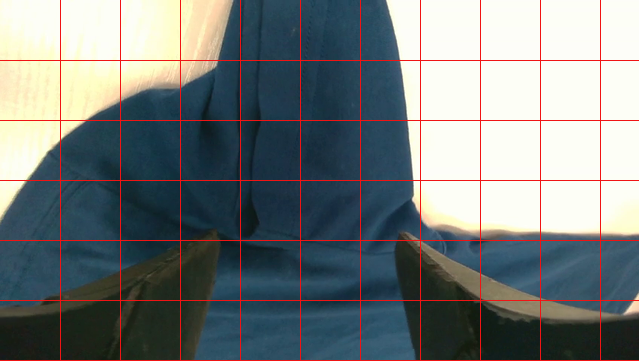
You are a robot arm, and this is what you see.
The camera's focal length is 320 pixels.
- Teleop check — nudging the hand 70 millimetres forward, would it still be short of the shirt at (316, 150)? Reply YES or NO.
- NO.
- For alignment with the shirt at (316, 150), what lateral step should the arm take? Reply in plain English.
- For the fingers to line up with the shirt at (316, 150), the hand should shift 4 millimetres to the right.
